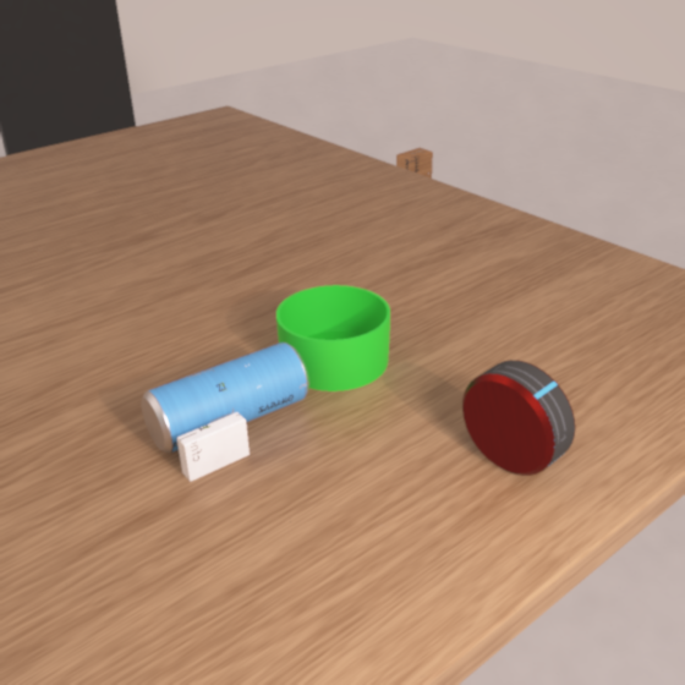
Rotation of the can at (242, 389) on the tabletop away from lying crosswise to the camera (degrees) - 34 degrees
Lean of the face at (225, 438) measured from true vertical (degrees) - 0 degrees
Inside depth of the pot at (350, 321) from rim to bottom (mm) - 50 mm
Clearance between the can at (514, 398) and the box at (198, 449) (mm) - 171 mm
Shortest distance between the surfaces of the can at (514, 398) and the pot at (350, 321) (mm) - 112 mm
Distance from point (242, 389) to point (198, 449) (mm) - 66 mm
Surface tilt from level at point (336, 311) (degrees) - 88 degrees
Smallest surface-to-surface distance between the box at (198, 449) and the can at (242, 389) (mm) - 11 mm
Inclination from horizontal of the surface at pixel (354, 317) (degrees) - 88 degrees
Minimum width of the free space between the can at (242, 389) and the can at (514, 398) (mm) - 135 mm
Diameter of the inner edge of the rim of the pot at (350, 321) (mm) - 99 mm
